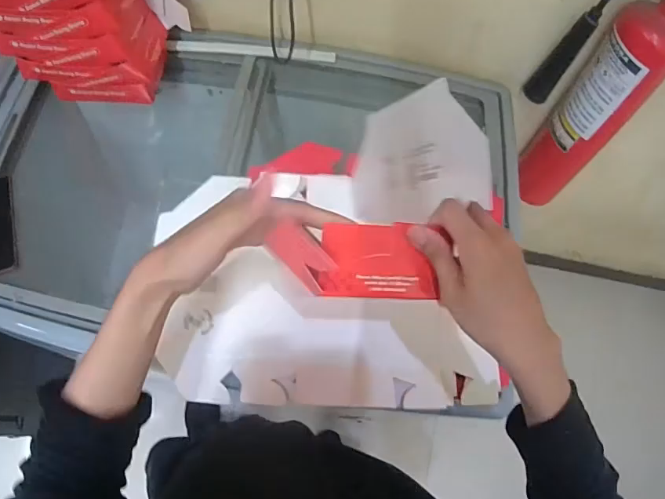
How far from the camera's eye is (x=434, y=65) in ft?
2.61

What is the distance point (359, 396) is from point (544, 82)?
1.953ft

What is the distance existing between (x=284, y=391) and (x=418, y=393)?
0.488 feet

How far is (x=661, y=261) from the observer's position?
1.31m

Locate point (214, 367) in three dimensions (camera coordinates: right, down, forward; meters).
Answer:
(-0.128, 0.130, 0.513)

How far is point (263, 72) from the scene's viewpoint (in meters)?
0.76

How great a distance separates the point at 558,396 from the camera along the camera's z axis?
1.054ft

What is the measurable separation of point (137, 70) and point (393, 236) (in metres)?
0.50

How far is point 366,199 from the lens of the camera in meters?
0.56

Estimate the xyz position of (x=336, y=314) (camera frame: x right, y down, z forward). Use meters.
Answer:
(0.005, 0.075, 0.558)

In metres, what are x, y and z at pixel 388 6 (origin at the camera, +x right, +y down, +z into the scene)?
(0.095, -0.379, 0.691)

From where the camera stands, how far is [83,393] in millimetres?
313

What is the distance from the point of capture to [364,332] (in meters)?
0.55

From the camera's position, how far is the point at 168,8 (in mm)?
645

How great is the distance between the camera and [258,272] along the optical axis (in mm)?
561

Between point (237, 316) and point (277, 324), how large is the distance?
4.7 cm

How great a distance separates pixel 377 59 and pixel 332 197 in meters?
0.33

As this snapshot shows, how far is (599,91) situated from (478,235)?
0.51 metres
